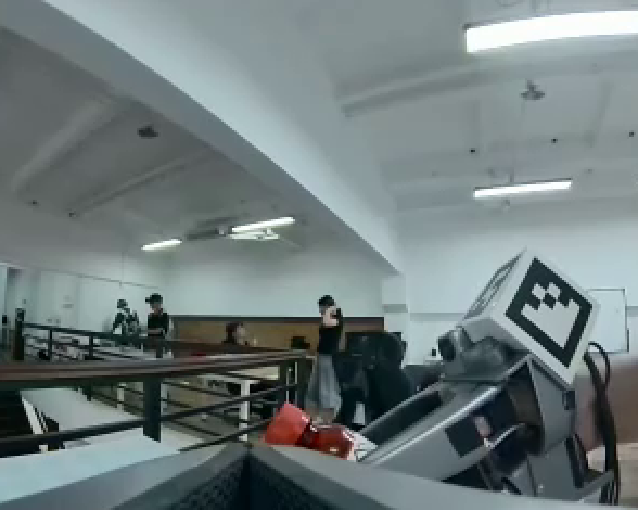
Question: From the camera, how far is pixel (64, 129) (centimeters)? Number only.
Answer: 327.8

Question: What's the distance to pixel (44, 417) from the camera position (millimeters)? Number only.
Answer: 3454

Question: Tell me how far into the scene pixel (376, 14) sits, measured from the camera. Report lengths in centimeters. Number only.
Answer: 249.9

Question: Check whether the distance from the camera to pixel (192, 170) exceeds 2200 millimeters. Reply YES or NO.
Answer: YES.

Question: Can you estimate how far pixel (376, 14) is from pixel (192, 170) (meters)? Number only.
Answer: 3.147

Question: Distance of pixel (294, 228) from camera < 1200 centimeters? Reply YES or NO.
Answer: YES.

